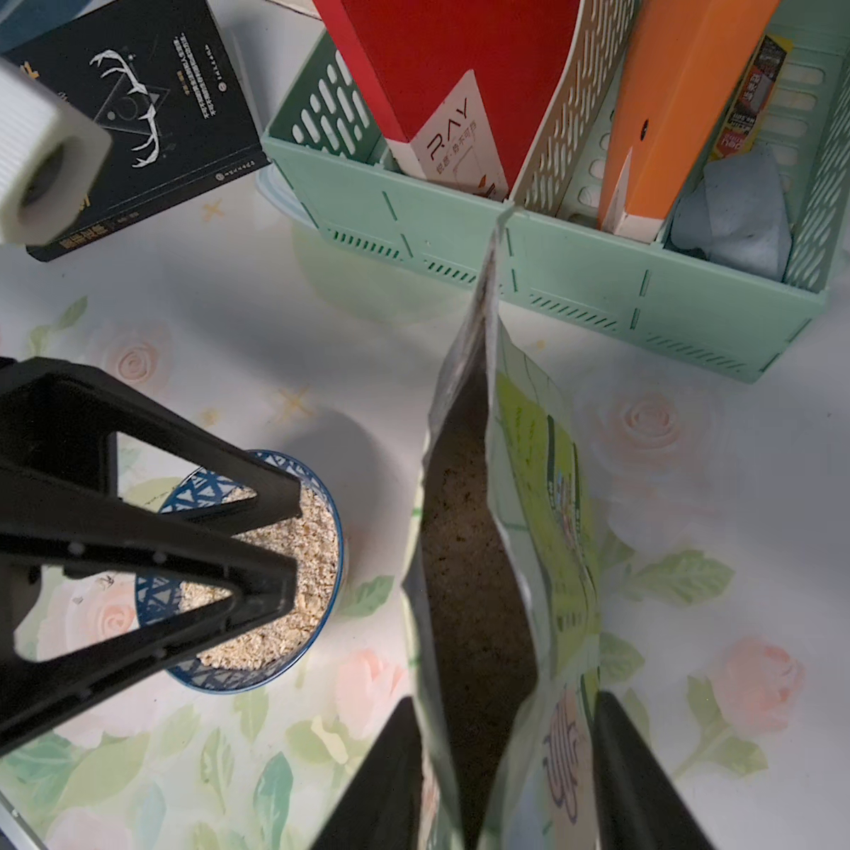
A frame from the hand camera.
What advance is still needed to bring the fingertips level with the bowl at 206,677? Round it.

Estimated 11 cm.

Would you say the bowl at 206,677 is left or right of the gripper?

Going by the photo, left.

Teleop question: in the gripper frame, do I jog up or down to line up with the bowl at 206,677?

It's down.

